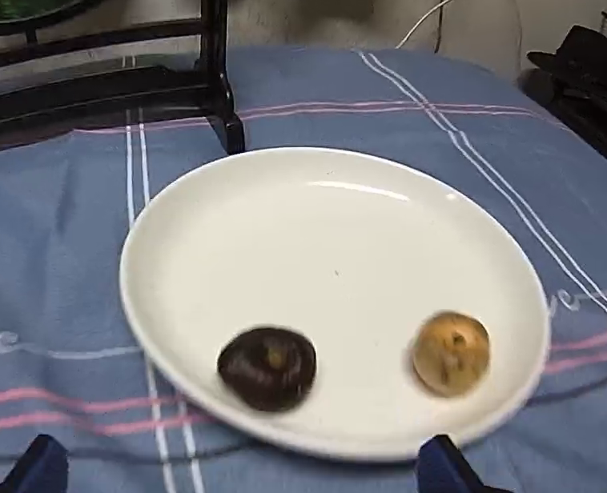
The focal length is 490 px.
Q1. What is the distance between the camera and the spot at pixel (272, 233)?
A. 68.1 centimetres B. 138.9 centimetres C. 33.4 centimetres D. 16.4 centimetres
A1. C.

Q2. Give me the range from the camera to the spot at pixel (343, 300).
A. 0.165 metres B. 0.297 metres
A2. B.

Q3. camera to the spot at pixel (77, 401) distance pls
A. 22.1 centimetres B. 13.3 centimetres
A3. A.

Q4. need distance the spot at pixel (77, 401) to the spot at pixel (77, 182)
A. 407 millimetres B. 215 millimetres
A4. B.

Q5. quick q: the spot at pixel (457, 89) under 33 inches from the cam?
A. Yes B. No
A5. A.

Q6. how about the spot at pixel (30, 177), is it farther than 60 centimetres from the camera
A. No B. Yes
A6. A.

